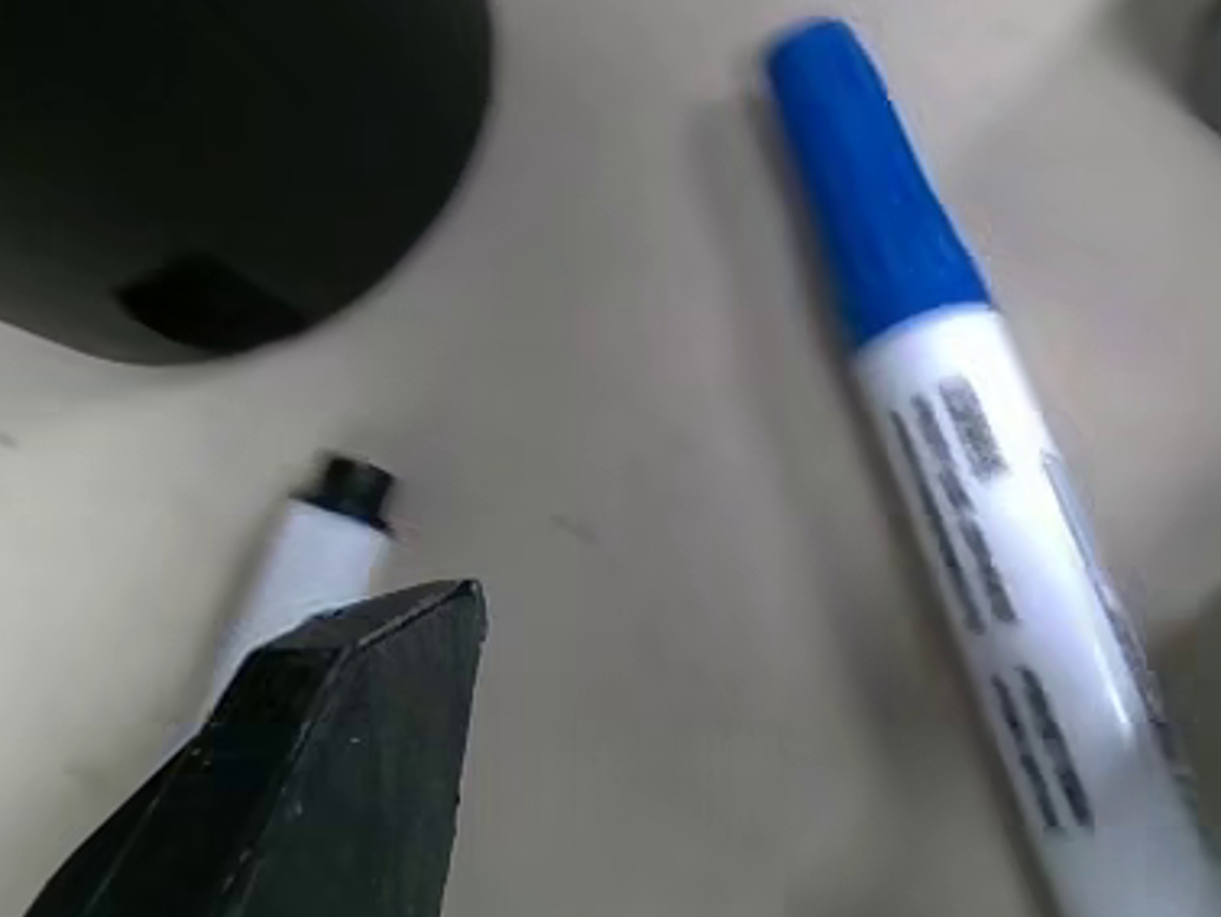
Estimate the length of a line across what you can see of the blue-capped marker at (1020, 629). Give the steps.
Physical size ≈ 1.3 cm
Edges: (961, 654), (1111, 593)
Size in the image = √((1111 − 961)² + (654 − 593)²) = 162 px
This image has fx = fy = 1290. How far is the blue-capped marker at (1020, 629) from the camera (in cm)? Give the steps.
Distance from the camera = focal length × physical size ÷ size in the image = 1290 × 1.3 ÷ 162 = 10.4 cm
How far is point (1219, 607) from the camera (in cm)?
11.0
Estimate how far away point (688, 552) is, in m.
0.117
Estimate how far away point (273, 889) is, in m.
0.064
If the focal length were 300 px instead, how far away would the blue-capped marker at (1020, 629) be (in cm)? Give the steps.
Distance from the camera = focal length × physical size ÷ size in the image = 300 × 1.3 ÷ 162 = 2.4 cm
